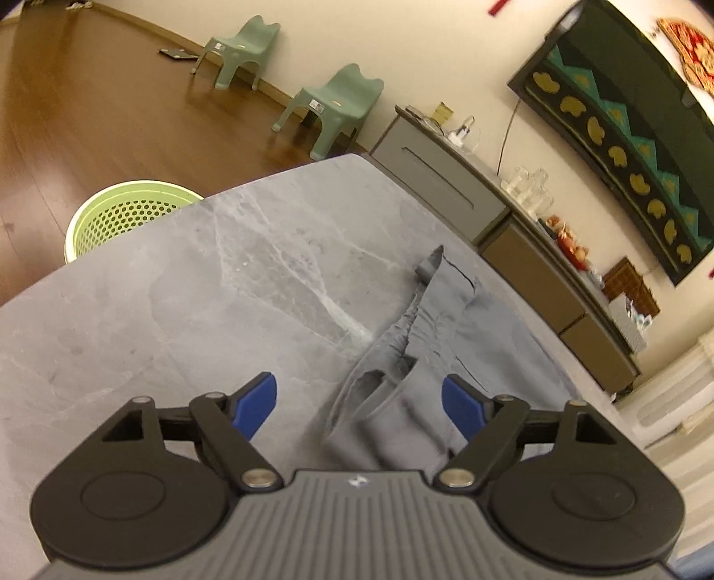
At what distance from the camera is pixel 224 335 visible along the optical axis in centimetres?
20.2

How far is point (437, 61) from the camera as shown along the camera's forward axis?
1.274 meters

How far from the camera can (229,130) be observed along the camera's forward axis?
4.170 feet

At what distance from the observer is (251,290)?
236 mm

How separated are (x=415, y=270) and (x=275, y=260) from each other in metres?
0.176

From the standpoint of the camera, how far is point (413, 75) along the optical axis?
4.461 feet

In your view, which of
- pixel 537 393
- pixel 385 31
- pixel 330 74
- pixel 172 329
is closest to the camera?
pixel 172 329

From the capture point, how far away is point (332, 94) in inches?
55.77

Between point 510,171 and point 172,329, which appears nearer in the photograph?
point 172,329

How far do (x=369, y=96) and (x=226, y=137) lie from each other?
2.336 feet

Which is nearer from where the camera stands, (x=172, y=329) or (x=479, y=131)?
(x=172, y=329)

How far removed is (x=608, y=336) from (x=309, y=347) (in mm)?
1592

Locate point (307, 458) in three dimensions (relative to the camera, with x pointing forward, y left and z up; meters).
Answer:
(0.183, 0.031, -0.091)

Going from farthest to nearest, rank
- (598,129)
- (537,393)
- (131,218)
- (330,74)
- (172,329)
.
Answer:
(330,74)
(598,129)
(131,218)
(537,393)
(172,329)

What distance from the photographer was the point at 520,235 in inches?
48.75

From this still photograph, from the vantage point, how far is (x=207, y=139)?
115.5 cm

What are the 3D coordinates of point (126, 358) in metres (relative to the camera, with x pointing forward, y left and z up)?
(0.155, 0.132, -0.030)

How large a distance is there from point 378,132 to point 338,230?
1488 mm

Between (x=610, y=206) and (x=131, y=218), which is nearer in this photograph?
(x=131, y=218)

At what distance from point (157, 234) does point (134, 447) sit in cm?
20.2

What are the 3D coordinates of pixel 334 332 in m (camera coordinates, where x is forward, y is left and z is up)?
(0.257, 0.019, -0.020)

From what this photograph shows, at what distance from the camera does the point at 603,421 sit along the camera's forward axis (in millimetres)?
69

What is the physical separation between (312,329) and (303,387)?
50mm
